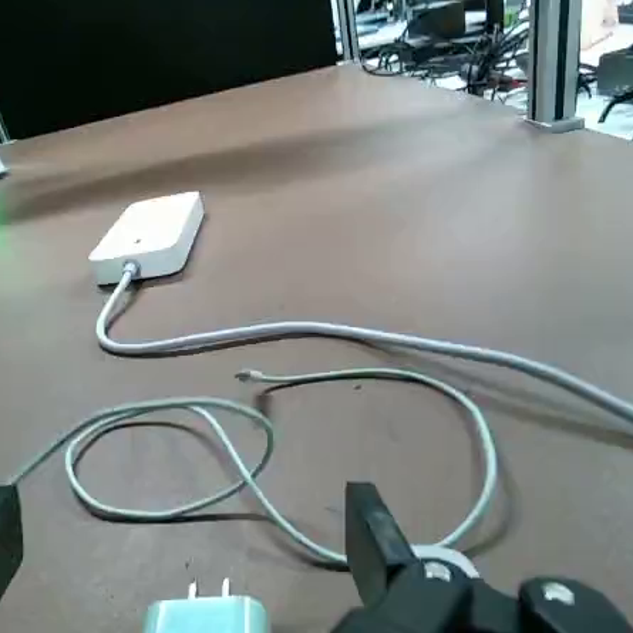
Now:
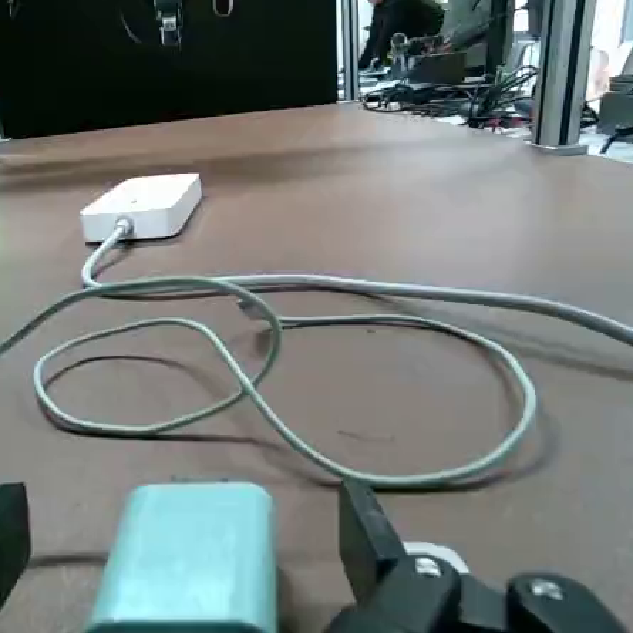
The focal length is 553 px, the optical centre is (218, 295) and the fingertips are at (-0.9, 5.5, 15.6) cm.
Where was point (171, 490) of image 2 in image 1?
[181, 606]
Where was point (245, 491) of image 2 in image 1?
[244, 605]
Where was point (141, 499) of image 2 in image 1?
[156, 615]
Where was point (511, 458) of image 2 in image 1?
[475, 531]
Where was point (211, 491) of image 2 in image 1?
[215, 606]
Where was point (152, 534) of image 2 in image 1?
out of view
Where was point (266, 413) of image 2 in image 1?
[265, 505]
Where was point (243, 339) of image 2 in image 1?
[247, 402]
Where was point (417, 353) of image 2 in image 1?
[399, 413]
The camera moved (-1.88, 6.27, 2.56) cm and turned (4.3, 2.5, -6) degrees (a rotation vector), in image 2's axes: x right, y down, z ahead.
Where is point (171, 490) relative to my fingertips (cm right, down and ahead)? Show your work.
Same point in image 1: (181, 606)
Lens distortion: small
With the camera's turn undone = (181, 606) rotated by (-4.3, -2.5, 6) degrees = (118, 658)
Shift in y = 658 - 490 = 168 px
Pixels from centre = 658 - 295 = 363 px
Depth = (focal length · move down - pixels from centre · move ahead) / shift = (553 · 6.27 - 363 · 2.56) / 168 = (3467.31 - 929.28) / 168 = 2538.03 / 168 = 15.1 cm
Right of the camera = (x - centre x) · depth / focal length = (171 - 218) · 15.1 / 553 = -1.3 cm
Down from the camera = (y - centre y) · depth / focal length = (490 - 295) · 15.1 / 553 = 5.3 cm
Offset = (right, down, depth) - fingertips = (-1.3, 5.3, 15.1) - (-0.9, 5.5, 15.6) = (-0.4, -0.2, -0.5) cm
Would the fingertips close on that exact spot? yes
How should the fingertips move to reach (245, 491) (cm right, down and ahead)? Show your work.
Same point in image 1: (244, 605)
Lens distortion: small
With the camera's turn undone = (244, 605) rotated by (-4.3, -2.5, 6) degrees = (184, 662)
Shift in y = 662 - 491 = 171 px
Pixels from centre = 662 - 295 = 367 px
Depth = (focal length · move down - pixels from centre · move ahead) / shift = (553 · 6.27 - 367 · 2.56) / 171 = (3467.31 - 939.52) / 171 = 2527.79 / 171 = 14.8 cm
Right of the camera = (x - centre x) · depth / focal length = (245 - 218) · 14.8 / 553 = 0.7 cm
Down from the camera = (y - centre y) · depth / focal length = (491 - 295) · 14.8 / 553 = 5.2 cm
Offset = (right, down, depth) - fingertips = (0.7, 5.2, 14.8) - (-0.9, 5.5, 15.6) = (1.6, -0.3, -0.8) cm
Would the fingertips close on that exact spot? yes
